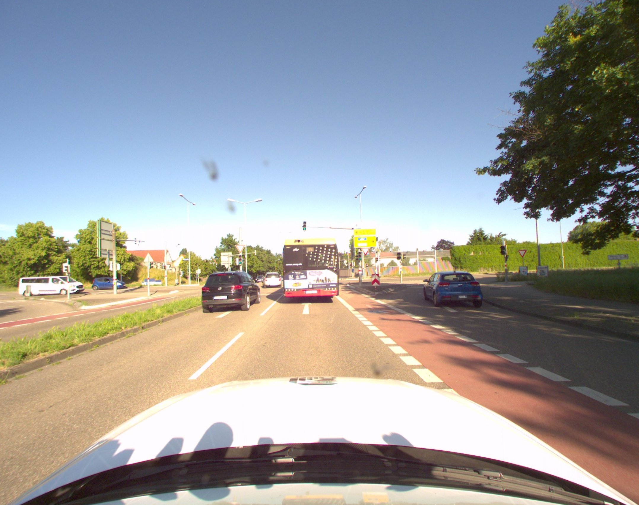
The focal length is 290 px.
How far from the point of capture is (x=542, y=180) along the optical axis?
29.6 ft

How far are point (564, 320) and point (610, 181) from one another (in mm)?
9099

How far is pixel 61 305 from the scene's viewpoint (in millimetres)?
18630

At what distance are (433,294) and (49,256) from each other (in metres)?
65.0

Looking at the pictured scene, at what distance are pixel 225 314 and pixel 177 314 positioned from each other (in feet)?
5.86

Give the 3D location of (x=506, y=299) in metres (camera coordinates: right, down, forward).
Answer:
(8.06, 2.04, 12.68)

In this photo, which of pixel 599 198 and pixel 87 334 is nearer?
pixel 87 334

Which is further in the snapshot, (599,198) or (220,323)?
(599,198)

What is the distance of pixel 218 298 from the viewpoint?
424 inches

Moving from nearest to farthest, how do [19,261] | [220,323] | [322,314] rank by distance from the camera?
[220,323] → [322,314] → [19,261]

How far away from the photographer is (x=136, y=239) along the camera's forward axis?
32.2 m

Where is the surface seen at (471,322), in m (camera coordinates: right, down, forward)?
(4.28, 1.98, 8.24)

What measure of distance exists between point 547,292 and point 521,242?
2411 inches

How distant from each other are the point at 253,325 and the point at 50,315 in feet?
41.4

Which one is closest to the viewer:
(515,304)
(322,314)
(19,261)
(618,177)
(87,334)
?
(87,334)

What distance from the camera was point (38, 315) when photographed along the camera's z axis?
13848 mm

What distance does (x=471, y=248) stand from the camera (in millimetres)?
61943

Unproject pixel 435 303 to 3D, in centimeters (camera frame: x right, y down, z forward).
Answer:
(488, 217, 1228)

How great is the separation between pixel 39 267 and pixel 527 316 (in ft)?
224

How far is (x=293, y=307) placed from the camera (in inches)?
471

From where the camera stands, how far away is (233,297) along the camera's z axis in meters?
10.8

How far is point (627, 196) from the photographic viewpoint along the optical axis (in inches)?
531

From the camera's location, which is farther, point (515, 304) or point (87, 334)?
point (515, 304)
